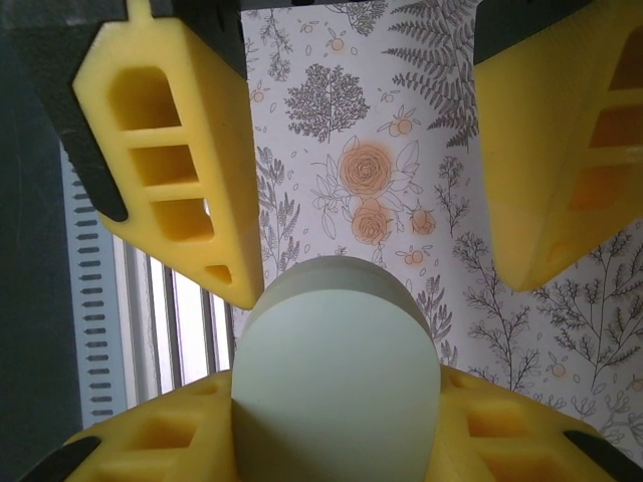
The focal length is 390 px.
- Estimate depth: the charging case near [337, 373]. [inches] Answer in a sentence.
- The camera is separated from the charging case near [337, 373] by 2.8 in.
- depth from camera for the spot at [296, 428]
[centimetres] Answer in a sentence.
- The spot at [296, 428] has a depth from the camera of 7.2 cm.
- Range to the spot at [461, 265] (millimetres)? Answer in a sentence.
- The distance between the lens and the spot at [461, 265] is 289 mm.
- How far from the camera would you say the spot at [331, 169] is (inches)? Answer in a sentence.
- In this image, the depth of the spot at [331, 169] is roughly 11.7 in.
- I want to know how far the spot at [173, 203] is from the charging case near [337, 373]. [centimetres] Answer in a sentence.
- In the real scene, the spot at [173, 203] and the charging case near [337, 373] are separated by 4.6 cm, point to point.
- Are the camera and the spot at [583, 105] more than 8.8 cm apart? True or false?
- False.
